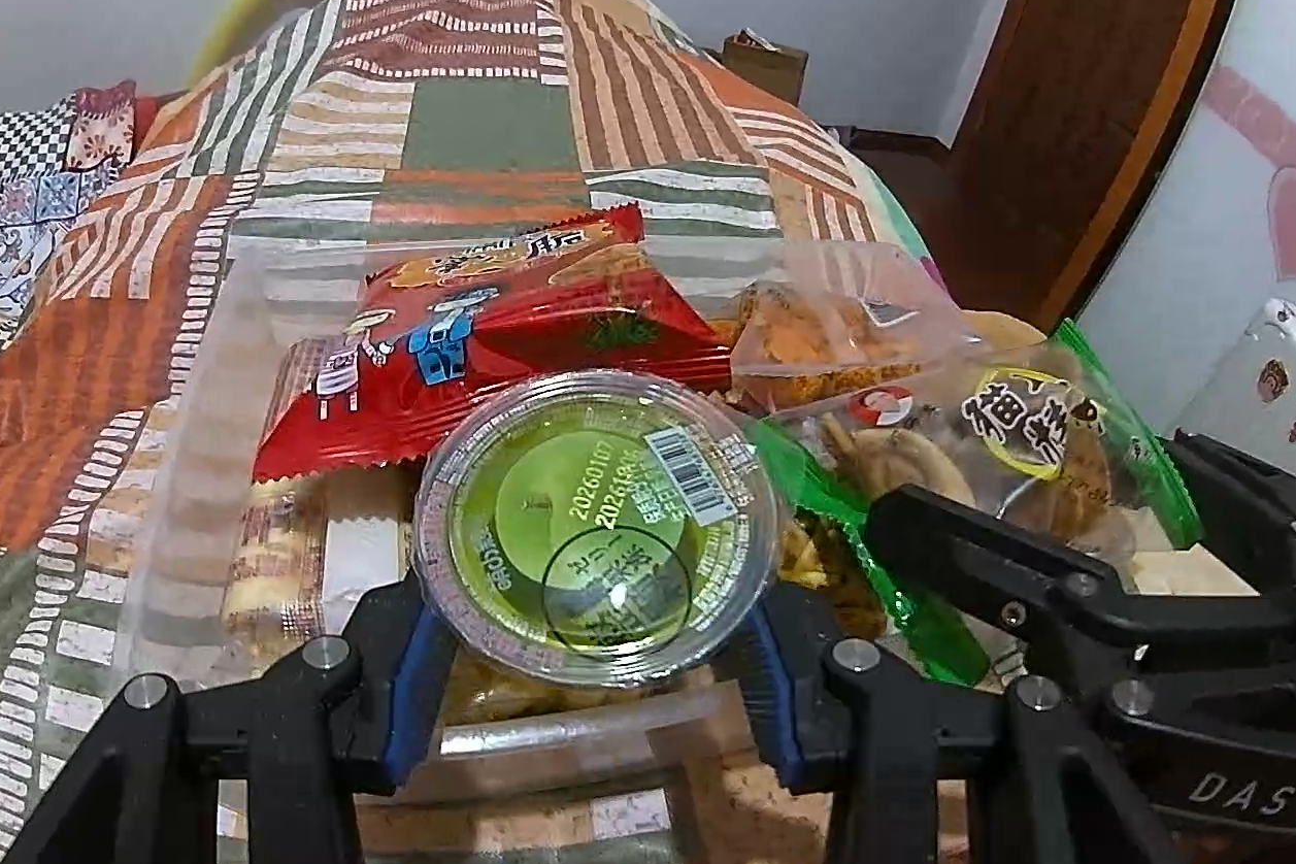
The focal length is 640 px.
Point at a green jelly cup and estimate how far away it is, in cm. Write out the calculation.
Pixel: (596, 519)
Edge pixels: (416, 507), (777, 548)
Apparent span = sqrt((777 - 416)**2 + (548 - 507)**2) = 363 px
True span ~ 5.8 cm
Distance = focal length * true span / apparent span = 640 * 5.8 / 363 = 10.2 cm
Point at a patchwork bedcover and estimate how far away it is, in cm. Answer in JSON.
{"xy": [441, 100], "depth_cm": 39.7}
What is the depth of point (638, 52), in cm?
49.5
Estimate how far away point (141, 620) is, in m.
0.092
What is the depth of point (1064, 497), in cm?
11.5
